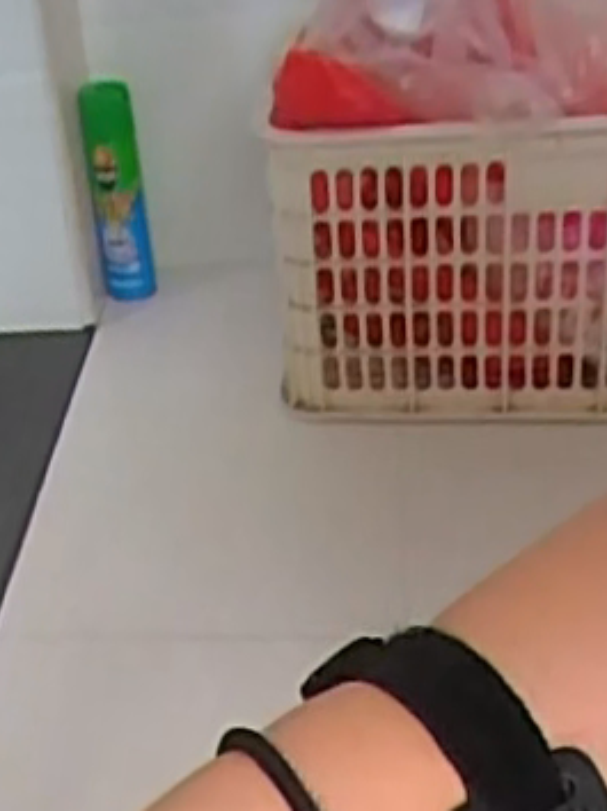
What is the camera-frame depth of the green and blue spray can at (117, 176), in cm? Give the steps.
Edges: (101, 79), (132, 300)
Physical size parallel to the image plane ≈ 22.4 cm
Apparent size = √((132 − 101)² + (300 − 79)²) = 223 px
Focal length ≈ 1310 px
Distance from the camera = focal length × physical size ÷ apparent size = 1310 × 22.4 ÷ 223 = 131.6 cm
